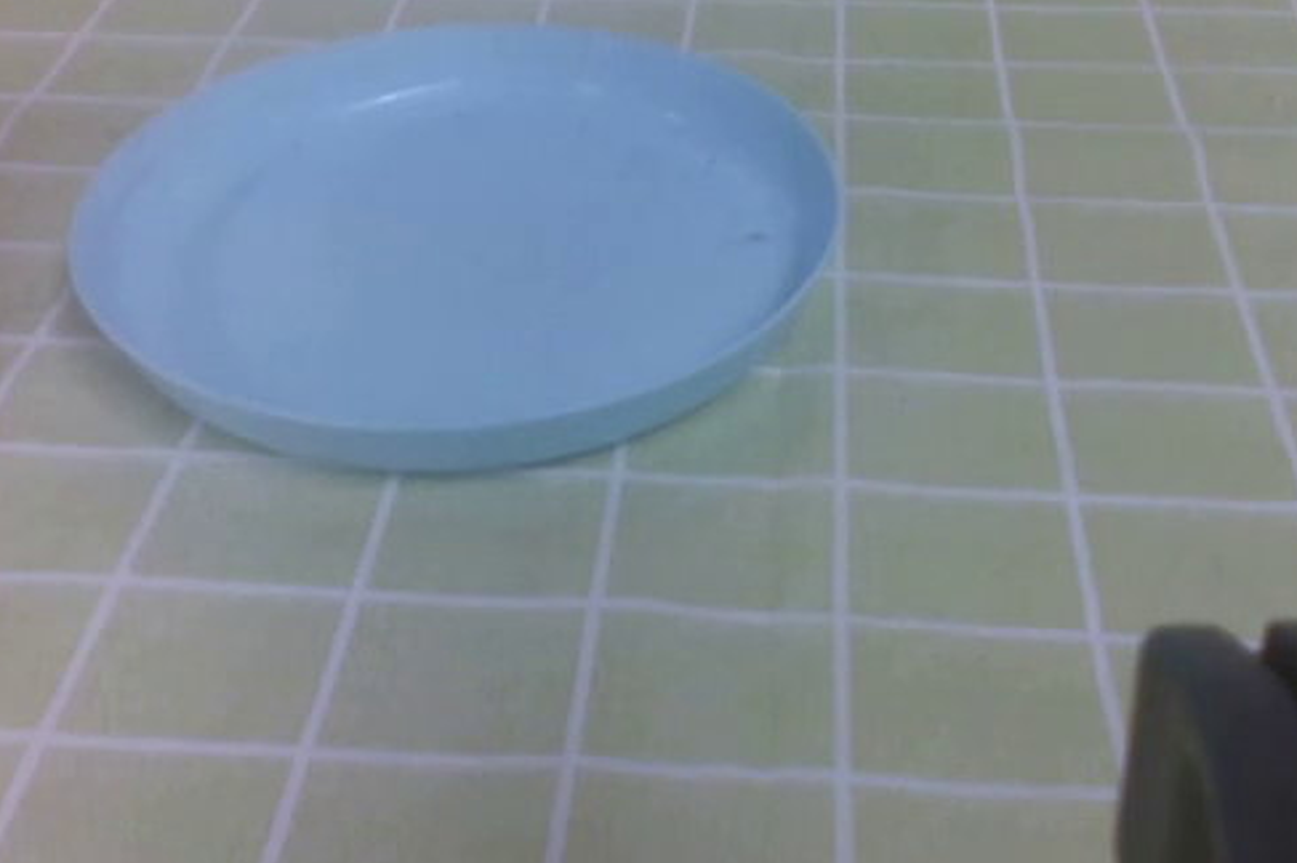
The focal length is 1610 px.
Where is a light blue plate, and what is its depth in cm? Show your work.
Location: (424, 249)
Opposite edges: (73, 249), (829, 249)
Size in pixels = 829 - 73 = 756 px
True size ≈ 18.8 cm
Distance = focal length · true size / size in pixels = 1610 · 18.8 / 756 = 40.0 cm
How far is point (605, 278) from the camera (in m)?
0.416
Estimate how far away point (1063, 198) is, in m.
0.448
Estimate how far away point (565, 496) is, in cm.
35.5
